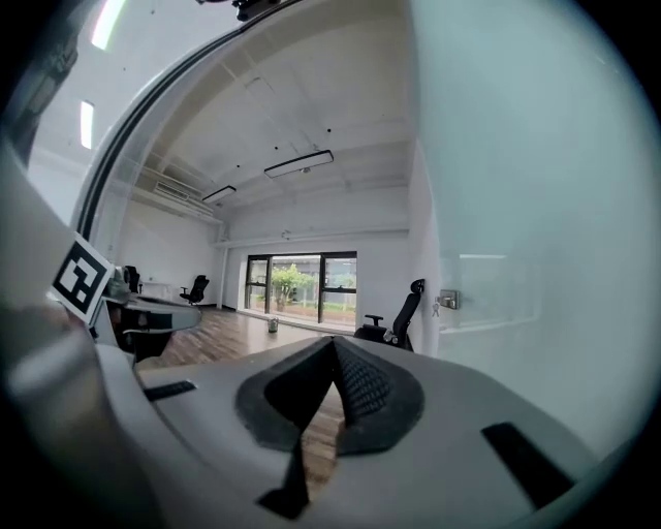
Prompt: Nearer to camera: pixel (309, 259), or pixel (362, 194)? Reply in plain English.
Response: Looking at pixel (309, 259) and pixel (362, 194), what sits nearer the lens is pixel (362, 194).

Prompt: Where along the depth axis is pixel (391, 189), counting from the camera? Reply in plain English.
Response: The distance from the camera to pixel (391, 189) is 295 cm.

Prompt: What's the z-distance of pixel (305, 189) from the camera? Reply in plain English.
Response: The distance between the lens and pixel (305, 189) is 359 cm.

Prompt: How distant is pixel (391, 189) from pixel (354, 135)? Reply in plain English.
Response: The direct distance between pixel (354, 135) and pixel (391, 189) works out to 134 cm.

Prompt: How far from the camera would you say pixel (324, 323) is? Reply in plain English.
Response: By my estimate, pixel (324, 323) is 359 cm from the camera.

